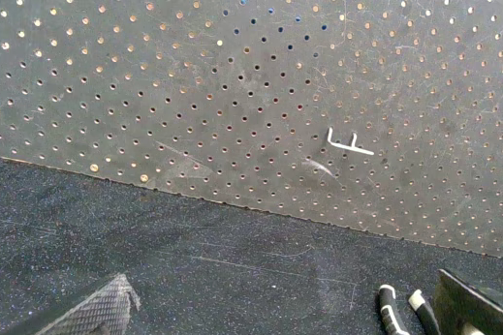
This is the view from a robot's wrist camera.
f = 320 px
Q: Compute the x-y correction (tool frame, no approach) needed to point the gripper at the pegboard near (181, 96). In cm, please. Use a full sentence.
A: The planar move that aligns the end effector with the pegboard is 10.7 cm to the left and 0.5 cm up.
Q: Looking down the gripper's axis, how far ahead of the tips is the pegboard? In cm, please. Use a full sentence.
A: The gripper's remaining advance to be level with the pegboard is 23.7 cm.
